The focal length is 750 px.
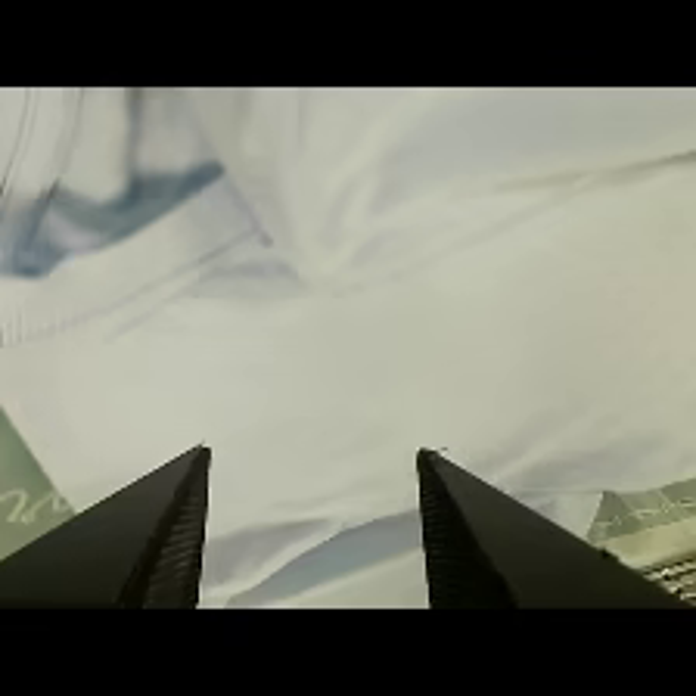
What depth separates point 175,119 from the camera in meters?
0.191

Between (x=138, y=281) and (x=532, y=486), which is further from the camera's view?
(x=532, y=486)

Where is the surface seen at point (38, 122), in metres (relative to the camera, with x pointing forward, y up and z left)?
(0.179, 0.057, 0.069)

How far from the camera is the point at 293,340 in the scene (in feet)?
0.830

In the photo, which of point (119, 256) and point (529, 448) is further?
point (529, 448)

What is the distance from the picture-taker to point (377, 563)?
1.209ft

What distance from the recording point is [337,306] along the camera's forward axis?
0.252 meters

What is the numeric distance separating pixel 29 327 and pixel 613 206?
20.3 centimetres

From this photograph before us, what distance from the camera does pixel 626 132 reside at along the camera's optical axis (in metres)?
0.249

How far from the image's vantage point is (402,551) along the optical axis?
0.369 meters

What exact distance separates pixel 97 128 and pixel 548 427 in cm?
24.4

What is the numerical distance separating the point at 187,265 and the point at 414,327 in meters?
0.091

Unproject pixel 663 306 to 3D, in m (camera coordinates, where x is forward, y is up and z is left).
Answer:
(0.319, 0.023, -0.145)

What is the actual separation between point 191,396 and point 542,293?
0.138 meters

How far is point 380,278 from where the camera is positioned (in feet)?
0.825

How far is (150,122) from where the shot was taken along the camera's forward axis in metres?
0.189

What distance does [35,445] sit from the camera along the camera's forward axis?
9.54 inches

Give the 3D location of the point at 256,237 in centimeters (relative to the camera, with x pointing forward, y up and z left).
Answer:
(22.3, 3.7, 2.0)

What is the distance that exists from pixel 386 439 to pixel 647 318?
0.410ft

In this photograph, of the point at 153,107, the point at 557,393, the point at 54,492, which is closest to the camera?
the point at 153,107

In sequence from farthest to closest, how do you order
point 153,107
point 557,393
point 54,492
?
1. point 557,393
2. point 54,492
3. point 153,107

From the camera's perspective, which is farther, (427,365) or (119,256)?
(427,365)

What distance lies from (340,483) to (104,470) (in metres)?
0.101
